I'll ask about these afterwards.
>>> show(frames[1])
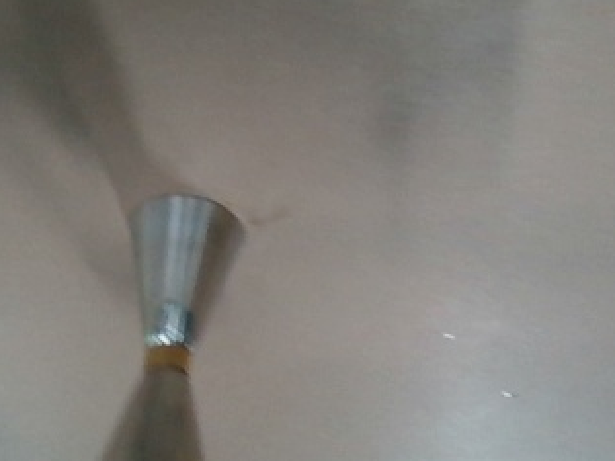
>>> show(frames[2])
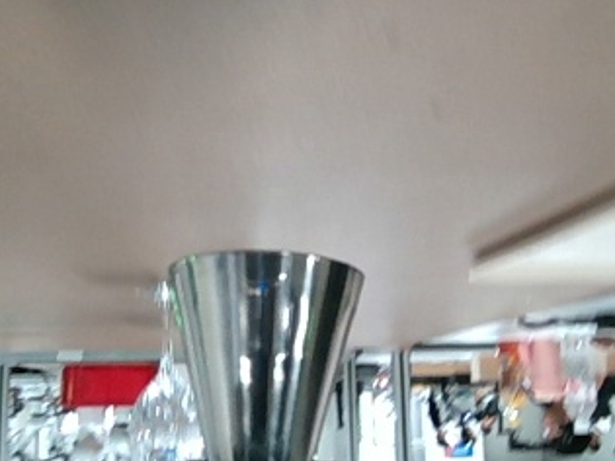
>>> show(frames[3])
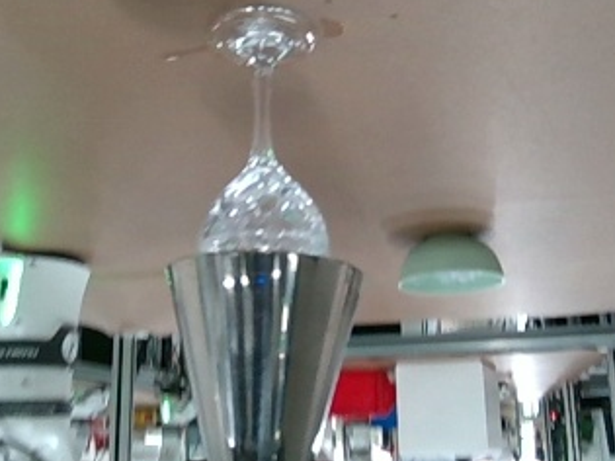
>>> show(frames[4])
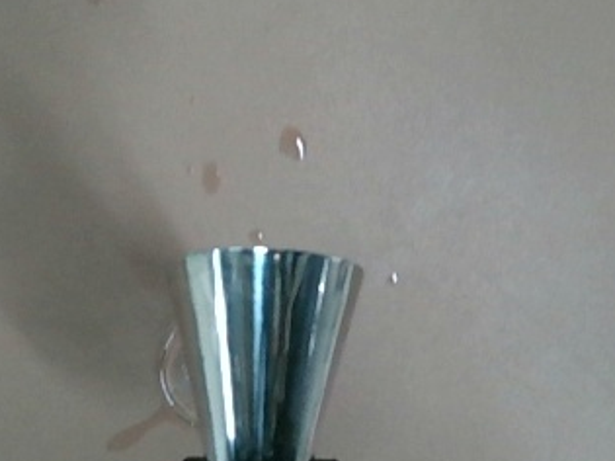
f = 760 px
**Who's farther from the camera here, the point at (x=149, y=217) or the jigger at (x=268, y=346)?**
The point at (x=149, y=217) lies farther out.

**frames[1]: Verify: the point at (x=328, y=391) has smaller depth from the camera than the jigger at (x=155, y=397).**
no

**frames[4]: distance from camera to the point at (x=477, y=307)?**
Around 35.5cm.

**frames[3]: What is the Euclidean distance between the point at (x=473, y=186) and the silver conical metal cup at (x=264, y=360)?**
I get 65.8cm.

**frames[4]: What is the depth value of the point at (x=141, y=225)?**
Estimated at 32.0cm.

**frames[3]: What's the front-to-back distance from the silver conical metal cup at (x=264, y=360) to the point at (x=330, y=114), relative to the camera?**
Just about 45.3cm.

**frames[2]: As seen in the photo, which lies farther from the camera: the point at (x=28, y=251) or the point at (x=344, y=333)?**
The point at (x=28, y=251) is further away.

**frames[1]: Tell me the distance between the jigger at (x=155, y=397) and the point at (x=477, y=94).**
approx 12.6cm

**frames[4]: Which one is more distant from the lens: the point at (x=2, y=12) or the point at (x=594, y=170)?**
That's the point at (x=594, y=170).

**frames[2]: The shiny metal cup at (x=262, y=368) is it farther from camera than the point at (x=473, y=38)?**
no

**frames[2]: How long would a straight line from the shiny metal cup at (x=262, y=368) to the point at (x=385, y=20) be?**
Close to 12.3cm.

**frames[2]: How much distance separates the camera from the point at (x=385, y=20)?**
Maybe 22.0cm.

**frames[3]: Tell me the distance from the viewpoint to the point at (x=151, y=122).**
Maybe 60.4cm.

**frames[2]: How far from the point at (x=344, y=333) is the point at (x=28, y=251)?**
About 46.2cm.

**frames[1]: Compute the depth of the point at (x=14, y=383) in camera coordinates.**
About 37.1cm.

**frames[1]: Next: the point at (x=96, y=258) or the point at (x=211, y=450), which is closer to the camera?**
The closer one is the point at (x=96, y=258).

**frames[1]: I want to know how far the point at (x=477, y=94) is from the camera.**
Looks like 21.2cm.

